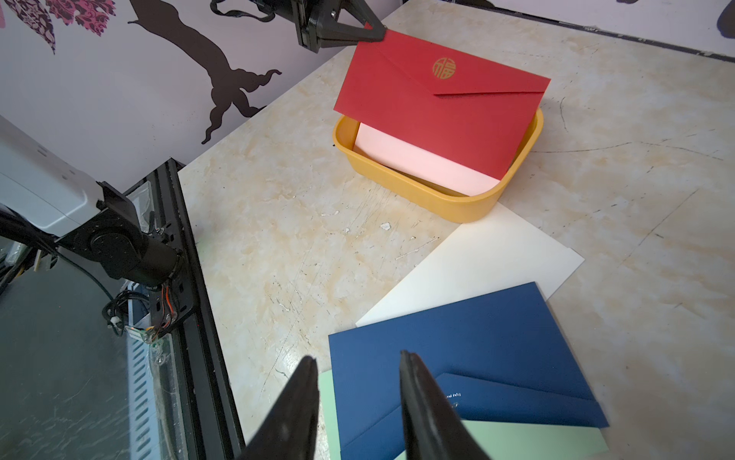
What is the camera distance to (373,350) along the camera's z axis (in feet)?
0.892

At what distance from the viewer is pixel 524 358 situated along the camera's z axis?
0.236 m

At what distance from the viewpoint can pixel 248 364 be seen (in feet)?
1.029

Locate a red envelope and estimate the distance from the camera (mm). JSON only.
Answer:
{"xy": [436, 107], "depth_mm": 303}

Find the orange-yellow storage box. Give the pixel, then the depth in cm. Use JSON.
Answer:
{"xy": [436, 199], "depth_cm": 28.0}

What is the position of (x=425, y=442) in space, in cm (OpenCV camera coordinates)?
(1.7, 5.3, 6.6)

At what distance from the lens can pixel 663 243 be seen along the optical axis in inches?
9.79

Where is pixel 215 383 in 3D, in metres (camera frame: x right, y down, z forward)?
(-0.176, 0.186, 0.317)

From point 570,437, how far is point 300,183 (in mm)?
419

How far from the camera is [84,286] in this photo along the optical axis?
0.474 metres

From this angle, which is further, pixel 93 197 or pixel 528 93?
pixel 93 197

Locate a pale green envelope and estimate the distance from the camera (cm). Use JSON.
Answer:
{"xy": [516, 438], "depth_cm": 21.0}

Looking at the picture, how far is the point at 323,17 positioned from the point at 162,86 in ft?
1.455

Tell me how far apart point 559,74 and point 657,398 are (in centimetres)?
38.9

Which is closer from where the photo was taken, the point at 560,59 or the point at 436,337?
the point at 436,337

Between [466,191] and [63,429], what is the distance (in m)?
0.597

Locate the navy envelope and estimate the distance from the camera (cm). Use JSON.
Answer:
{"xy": [456, 330], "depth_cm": 26.2}

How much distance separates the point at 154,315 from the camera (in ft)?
1.244

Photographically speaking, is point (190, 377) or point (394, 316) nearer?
point (394, 316)

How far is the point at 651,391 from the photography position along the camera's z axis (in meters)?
0.204

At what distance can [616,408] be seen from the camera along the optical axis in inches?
8.09
